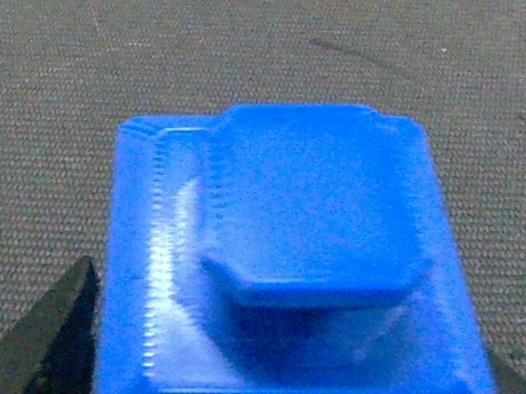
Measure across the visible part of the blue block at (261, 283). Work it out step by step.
Actual size ≈ 4.6 cm
Endpoints: (105, 283), (465, 285)
Size in the image = √((465 - 105)² + (285 - 283)²) = 360 px
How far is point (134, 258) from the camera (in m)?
0.068
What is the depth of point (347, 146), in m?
0.069
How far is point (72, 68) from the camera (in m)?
0.181
